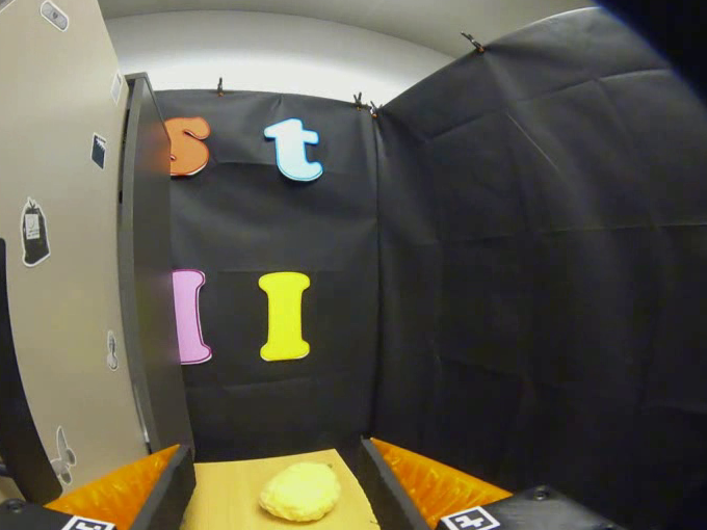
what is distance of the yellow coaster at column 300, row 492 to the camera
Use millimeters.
roughly 432 millimeters
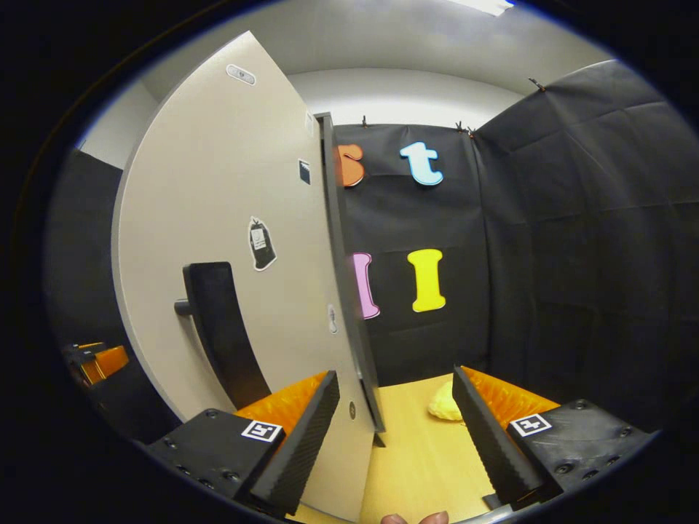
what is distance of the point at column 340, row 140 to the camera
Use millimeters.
roughly 850 millimeters
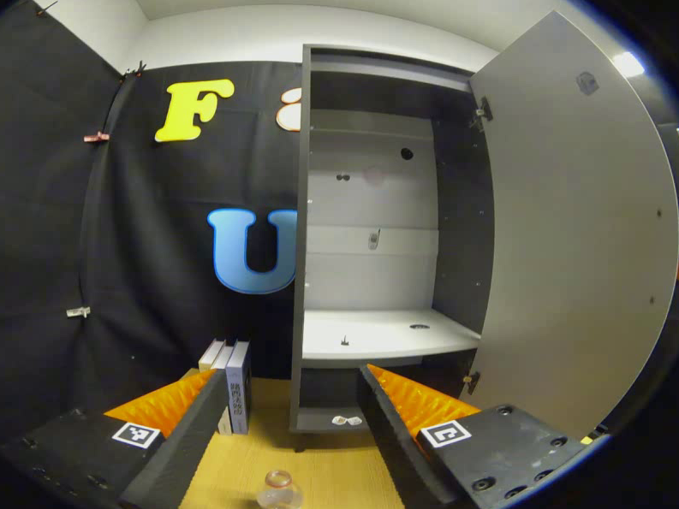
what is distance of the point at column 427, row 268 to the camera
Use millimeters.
roughly 728 millimeters
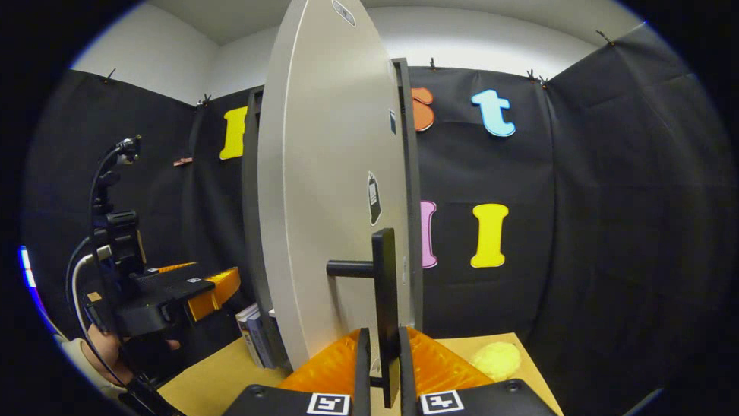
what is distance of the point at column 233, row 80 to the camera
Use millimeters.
roughly 953 millimeters
